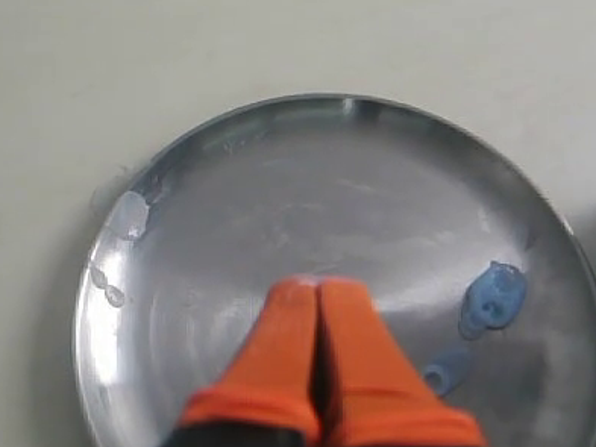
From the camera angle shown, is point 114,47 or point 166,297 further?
point 114,47

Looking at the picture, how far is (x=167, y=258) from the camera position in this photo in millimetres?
389

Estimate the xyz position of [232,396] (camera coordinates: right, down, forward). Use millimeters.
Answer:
(-7, 19, 84)

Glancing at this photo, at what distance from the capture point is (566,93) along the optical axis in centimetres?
45.6

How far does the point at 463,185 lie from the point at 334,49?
0.125 metres

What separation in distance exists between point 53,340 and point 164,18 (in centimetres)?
21.7

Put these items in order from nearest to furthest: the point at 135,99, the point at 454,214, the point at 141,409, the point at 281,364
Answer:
the point at 281,364 < the point at 141,409 < the point at 454,214 < the point at 135,99

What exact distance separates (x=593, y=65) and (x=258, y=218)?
0.241m

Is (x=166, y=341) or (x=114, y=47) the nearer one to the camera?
(x=166, y=341)

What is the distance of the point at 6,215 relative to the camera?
0.402 m

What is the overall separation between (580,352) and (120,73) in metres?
0.301

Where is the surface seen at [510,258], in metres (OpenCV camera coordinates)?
(0.112, 0.018, 0.397)

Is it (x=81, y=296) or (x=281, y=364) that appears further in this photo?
(x=81, y=296)

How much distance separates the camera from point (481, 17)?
0.485m

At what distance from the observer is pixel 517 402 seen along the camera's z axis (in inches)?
14.29

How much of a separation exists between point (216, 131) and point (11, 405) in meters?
0.169

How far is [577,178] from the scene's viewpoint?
42.6cm

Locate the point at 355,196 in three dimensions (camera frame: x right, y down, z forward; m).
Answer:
(0.032, -0.015, 0.413)

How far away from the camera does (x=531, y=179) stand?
42.4 cm

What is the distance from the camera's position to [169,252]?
1.282 feet

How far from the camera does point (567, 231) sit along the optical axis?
0.390 meters

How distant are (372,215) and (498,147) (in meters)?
0.091

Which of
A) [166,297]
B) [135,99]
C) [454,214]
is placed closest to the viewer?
[166,297]
